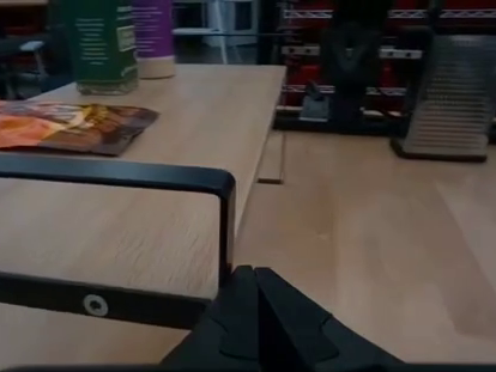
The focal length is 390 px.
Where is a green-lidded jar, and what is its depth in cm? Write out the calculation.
Pixel: (97, 19)
Edge pixels: (70, 48), (134, 43)
Size in the image = √((134 - 70)² + (48 - 43)²) = 64 px
Real size ≈ 5.0 cm
Depth = focal length · real size / size in the image = 390 · 5.0 / 64 = 30.5 cm
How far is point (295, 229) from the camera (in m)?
0.420
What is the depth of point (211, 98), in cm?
31.9
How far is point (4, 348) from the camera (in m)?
0.276
